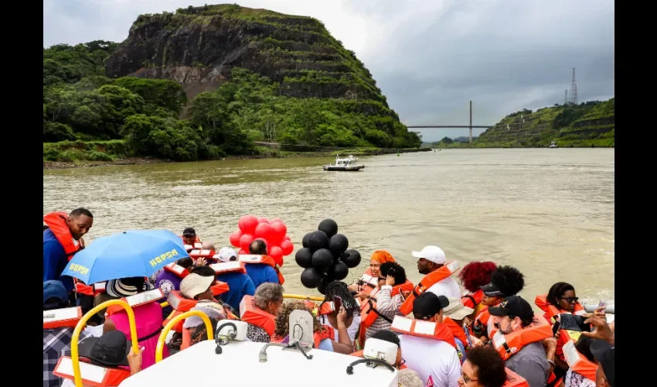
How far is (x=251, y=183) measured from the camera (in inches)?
1286

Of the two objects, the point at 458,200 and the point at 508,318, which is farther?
the point at 458,200

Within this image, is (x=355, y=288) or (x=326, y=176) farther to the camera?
(x=326, y=176)

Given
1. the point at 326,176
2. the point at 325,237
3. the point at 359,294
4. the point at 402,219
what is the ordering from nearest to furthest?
1. the point at 359,294
2. the point at 325,237
3. the point at 402,219
4. the point at 326,176

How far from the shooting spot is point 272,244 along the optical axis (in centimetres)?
763

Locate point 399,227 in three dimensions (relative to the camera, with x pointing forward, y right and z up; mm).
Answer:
(16172, 2638, -1240)

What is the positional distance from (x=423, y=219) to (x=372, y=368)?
53.4ft

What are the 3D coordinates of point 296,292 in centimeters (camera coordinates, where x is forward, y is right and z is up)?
(870, -64, -196)

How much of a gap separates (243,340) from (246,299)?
163 centimetres

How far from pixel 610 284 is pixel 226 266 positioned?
8.34m

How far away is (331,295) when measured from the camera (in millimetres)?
3615

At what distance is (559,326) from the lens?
338 cm

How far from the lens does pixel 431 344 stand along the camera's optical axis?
2.92 meters

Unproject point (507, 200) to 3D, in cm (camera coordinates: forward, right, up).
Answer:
(2245, 917, -34)

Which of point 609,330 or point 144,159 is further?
point 144,159

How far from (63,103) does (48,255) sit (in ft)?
207

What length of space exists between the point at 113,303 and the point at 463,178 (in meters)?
35.7

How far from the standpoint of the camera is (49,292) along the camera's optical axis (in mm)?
3441

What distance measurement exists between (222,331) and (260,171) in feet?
141

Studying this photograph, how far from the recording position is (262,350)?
1.97m

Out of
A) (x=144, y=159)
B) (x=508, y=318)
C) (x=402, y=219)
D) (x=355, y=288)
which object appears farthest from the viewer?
(x=144, y=159)

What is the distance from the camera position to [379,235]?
14.6m

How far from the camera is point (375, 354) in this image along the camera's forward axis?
1934 mm
